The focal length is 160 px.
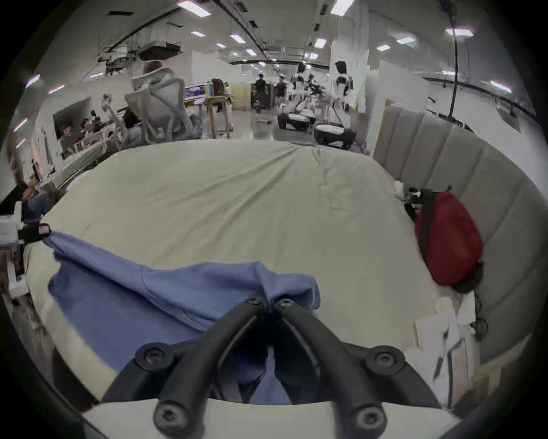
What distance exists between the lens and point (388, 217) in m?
0.412

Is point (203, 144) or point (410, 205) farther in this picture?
point (203, 144)

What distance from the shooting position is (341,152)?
80.7cm

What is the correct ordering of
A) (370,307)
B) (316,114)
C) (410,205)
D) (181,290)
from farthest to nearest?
(316,114) > (410,205) > (370,307) > (181,290)

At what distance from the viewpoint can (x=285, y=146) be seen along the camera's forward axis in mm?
795

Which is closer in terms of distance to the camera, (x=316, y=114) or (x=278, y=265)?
(x=278, y=265)

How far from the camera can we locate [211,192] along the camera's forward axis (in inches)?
17.46

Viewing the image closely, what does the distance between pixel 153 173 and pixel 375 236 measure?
810 millimetres

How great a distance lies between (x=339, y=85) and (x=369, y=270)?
278.8 cm

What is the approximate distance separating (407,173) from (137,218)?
971 mm

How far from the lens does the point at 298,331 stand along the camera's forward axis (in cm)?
6.4

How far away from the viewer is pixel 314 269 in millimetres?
285

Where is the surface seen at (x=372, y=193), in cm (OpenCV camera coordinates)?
(34.7, -9.1, 50.2)

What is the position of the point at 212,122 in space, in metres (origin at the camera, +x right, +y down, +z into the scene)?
(-0.680, -1.081, 1.513)

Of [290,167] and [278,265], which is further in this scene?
[290,167]

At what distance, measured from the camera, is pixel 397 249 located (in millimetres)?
322

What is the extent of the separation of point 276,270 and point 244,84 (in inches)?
305.21

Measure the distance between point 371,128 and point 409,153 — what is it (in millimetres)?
2377

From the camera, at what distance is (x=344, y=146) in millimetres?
2462

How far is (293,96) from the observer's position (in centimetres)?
282.8

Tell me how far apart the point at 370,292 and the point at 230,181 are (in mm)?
476

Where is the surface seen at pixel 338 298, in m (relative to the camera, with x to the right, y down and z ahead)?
(0.109, 0.135, 0.243)

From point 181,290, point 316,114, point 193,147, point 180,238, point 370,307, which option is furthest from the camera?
point 316,114
